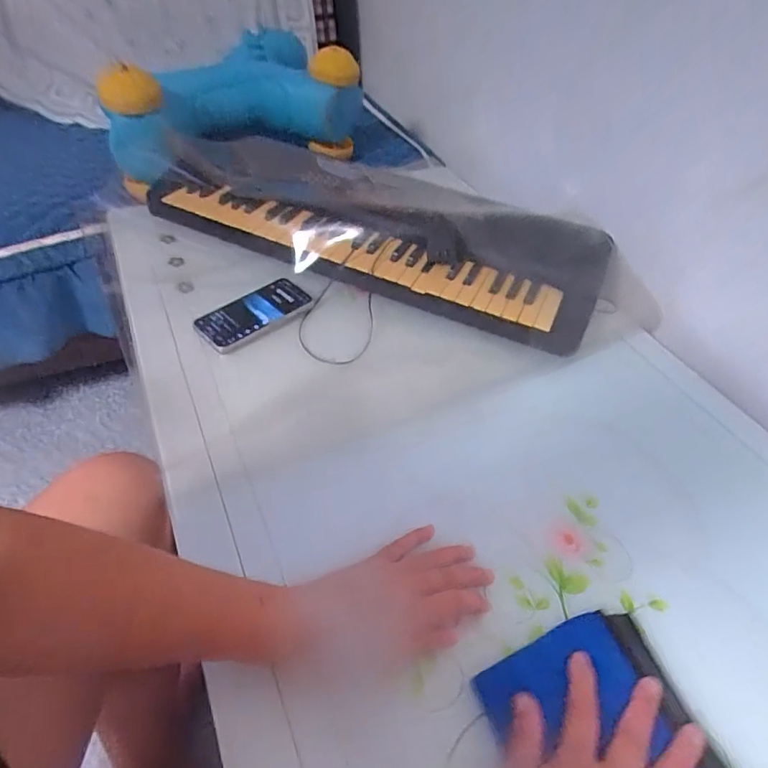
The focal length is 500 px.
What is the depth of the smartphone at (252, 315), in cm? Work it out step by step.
Edges: (204, 340), (303, 290)
Real span across the view ≈ 15.4 cm
Span in the image = sqrt((303 - 204)^2 + (340 - 290)^2) = 111 px
Distance from the camera = focal length * real span / span in the image = 500 * 15.4 / 111 = 69.4 cm
